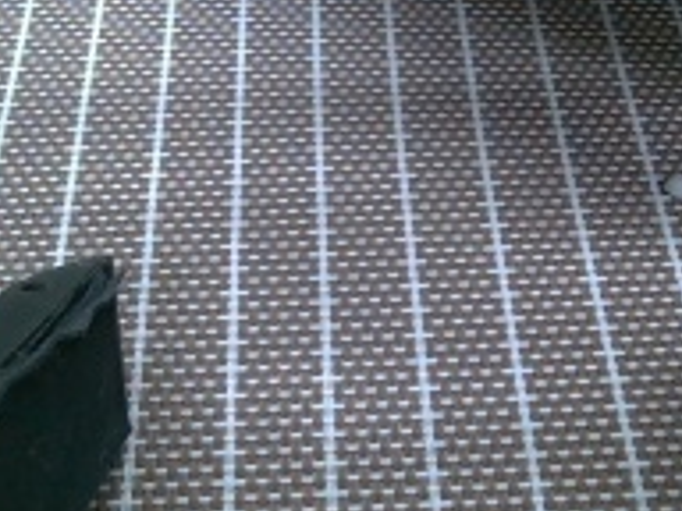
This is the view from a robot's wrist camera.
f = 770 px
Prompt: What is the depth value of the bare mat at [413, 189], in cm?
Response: 11.7 centimeters

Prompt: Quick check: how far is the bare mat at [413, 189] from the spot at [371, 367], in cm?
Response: 2.9 centimeters

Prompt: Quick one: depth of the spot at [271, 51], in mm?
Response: 131 millimeters

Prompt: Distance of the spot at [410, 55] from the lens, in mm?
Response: 130 millimeters

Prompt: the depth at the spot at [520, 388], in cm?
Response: 10.1 centimeters

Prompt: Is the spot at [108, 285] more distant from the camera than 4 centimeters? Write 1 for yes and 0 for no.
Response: 1

